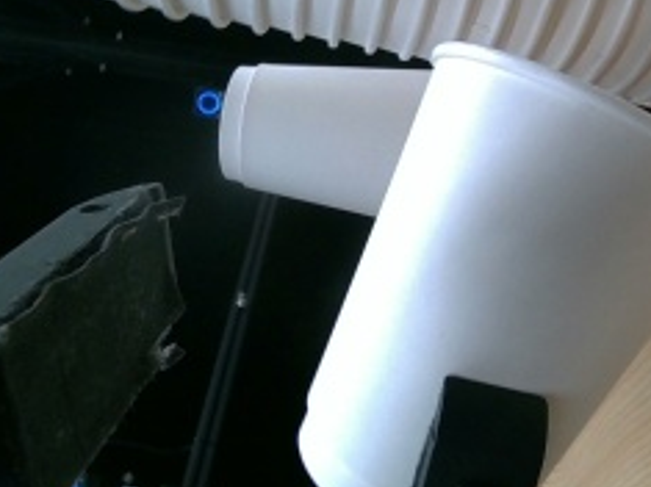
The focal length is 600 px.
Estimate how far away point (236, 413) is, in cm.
111.3
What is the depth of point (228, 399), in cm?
110.9
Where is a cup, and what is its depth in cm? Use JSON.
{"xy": [519, 280], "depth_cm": 11.1}
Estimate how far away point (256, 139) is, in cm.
28.5
